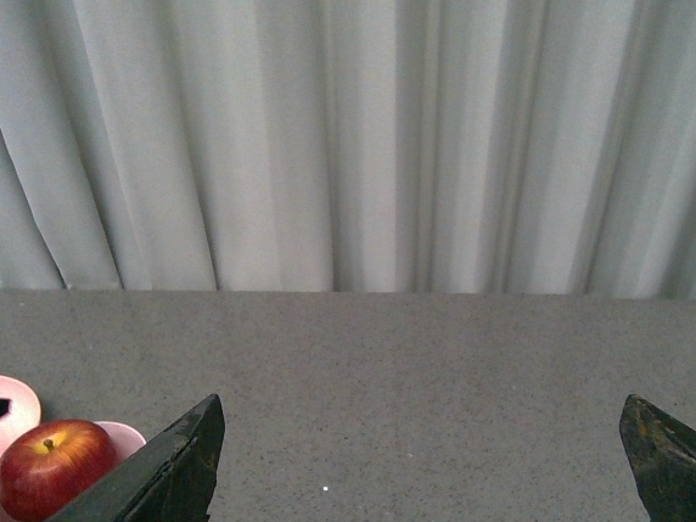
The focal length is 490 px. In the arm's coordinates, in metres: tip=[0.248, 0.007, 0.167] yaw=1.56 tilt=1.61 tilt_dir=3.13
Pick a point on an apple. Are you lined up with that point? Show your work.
Apple: at (52, 467)
Going straight down, the gripper lands: below the picture
Gap right in the picture ≈ -0.245 m
Gap up in the picture ≈ 0.169 m
Picture right, in the arm's axes = (cos(yaw), sin(yaw)) = (cos(1.56), sin(1.56)) = (0.011, 1.000)
Picture up, in the arm's axes = (-sin(yaw), cos(yaw)) = (-1.000, 0.011)
Move = gap right · picture right + gap up · picture up = -0.245 · (0.011, 1.000) + 0.169 · (-1.000, 0.011) = (-0.172, -0.243) m
Goal = tip + move = (0.248, 0.007) + (-0.172, -0.243) = (0.076, -0.236) m
Length of the move = √((-0.172)² + (-0.243)²) = 0.298 m
Lined up (within 0.02 m)? 0.298 ≥ 0.02, so no
